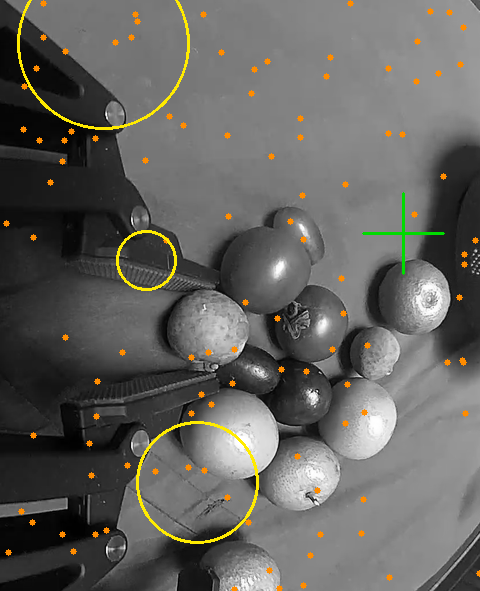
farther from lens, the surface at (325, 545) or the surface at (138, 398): surface at (325, 545)
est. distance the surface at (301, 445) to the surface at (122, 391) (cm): 10.8
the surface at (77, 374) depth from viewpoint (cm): 13.1
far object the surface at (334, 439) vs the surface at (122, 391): surface at (334, 439)
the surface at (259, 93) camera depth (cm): 15.4
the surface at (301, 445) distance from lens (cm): 15.9
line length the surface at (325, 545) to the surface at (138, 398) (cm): 21.0
